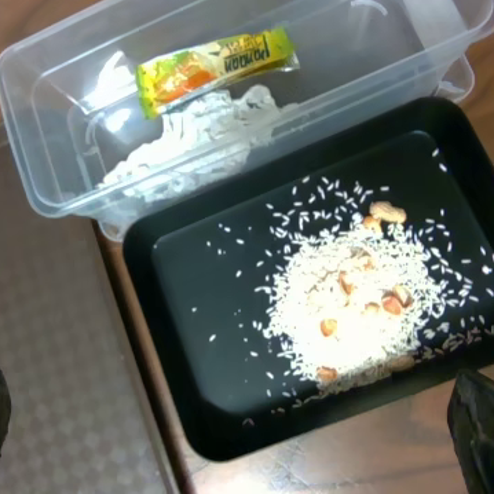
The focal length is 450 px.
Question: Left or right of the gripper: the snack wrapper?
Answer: left

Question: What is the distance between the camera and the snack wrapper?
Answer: 366 millimetres

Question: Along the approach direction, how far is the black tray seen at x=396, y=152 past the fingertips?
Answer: 286 millimetres

